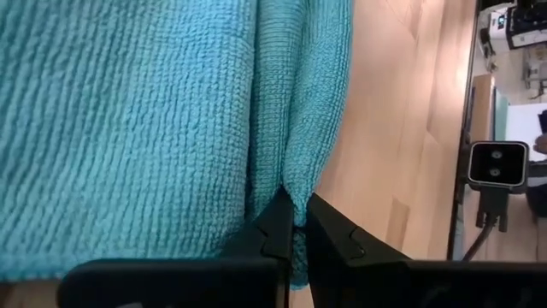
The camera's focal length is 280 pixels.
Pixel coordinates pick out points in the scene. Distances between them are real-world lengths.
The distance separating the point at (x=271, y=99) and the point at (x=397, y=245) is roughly 169mm.
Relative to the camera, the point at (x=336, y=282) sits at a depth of 64mm.
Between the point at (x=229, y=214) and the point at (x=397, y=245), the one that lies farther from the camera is the point at (x=397, y=245).
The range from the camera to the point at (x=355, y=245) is 64mm.
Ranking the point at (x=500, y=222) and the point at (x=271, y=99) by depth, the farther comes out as the point at (x=500, y=222).
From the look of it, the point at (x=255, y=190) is 102mm from the camera.
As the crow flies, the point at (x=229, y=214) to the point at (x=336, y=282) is 38mm.
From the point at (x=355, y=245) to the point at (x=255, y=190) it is 47mm.
